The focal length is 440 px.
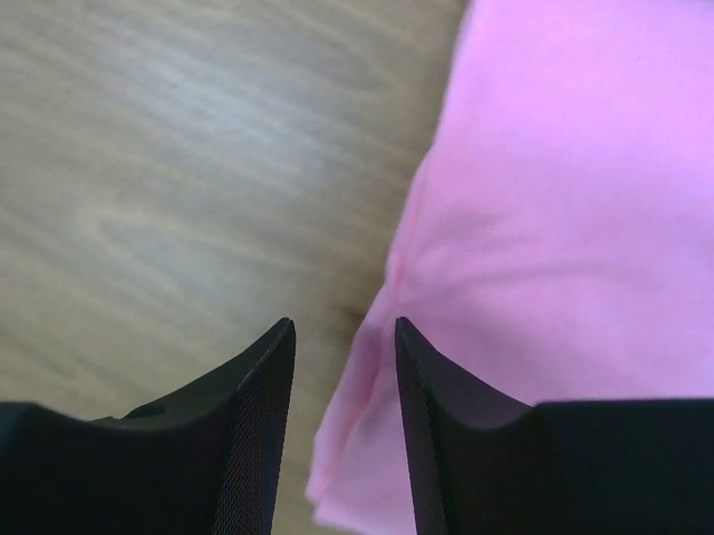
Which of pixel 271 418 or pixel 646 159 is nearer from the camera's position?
pixel 271 418

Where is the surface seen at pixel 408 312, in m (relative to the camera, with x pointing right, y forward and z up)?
(0.018, 0.164, -0.016)

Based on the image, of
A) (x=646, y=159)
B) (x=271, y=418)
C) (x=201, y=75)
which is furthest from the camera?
(x=201, y=75)

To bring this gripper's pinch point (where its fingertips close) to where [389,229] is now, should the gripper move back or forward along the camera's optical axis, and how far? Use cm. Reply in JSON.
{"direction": "forward", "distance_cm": 2.0}

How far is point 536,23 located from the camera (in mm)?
148

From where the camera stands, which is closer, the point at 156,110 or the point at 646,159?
the point at 646,159

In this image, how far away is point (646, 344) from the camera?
0.521 ft

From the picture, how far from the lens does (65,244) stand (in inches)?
7.39

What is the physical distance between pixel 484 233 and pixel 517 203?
15 millimetres

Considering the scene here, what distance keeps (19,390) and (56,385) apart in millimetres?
20

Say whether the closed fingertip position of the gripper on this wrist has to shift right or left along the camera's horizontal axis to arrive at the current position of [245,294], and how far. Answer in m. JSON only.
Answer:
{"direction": "left", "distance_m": 0.042}

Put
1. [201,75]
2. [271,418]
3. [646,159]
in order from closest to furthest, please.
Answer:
[271,418] → [646,159] → [201,75]

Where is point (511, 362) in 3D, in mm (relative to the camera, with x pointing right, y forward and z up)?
(56, 162, -34)

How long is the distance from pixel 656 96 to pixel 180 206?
0.176 metres

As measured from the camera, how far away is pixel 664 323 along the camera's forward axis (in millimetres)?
158

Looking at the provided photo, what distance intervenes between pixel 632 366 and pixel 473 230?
0.078 metres

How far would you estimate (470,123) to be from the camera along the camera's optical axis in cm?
14.8

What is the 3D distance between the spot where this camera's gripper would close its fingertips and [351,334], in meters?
0.031

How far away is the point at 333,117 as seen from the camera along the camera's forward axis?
0.164 m

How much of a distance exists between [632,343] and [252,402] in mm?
139

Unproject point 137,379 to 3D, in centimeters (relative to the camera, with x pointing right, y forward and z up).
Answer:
(-9.9, 19.6, -4.9)

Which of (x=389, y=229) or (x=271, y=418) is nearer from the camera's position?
(x=271, y=418)

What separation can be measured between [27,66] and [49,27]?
0.060 feet

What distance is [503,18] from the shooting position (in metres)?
0.149

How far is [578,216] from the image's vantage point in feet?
0.487

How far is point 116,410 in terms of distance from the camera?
0.660 ft

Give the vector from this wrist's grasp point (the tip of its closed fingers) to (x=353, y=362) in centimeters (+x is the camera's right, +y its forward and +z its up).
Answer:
(0.3, 2.6, -1.7)
